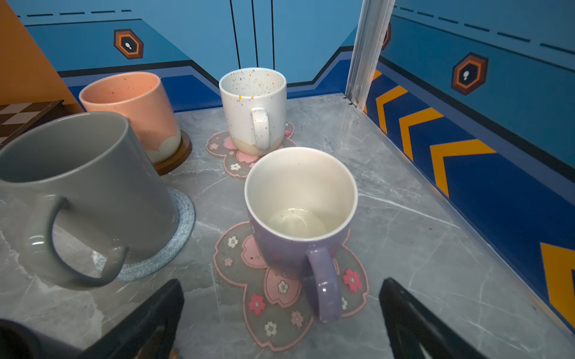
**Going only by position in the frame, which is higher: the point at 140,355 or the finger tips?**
the finger tips

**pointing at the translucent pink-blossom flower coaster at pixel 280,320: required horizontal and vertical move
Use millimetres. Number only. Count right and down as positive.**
(1, 95)

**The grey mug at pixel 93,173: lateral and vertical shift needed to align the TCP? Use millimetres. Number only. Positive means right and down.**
(-122, -27)

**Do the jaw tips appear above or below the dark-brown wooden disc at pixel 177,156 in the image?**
below

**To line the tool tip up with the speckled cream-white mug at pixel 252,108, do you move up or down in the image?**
up

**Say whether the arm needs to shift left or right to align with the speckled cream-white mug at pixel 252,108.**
left

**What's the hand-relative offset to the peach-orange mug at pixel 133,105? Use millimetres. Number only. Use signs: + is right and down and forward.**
(-165, -48, 179)

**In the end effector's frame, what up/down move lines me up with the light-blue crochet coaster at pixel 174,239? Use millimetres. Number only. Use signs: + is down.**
71

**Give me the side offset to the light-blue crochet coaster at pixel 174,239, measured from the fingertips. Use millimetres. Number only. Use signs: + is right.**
-113

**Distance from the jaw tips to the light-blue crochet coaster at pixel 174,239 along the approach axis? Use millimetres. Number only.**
105

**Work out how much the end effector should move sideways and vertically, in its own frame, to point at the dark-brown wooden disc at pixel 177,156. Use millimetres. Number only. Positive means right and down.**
(-151, 27)

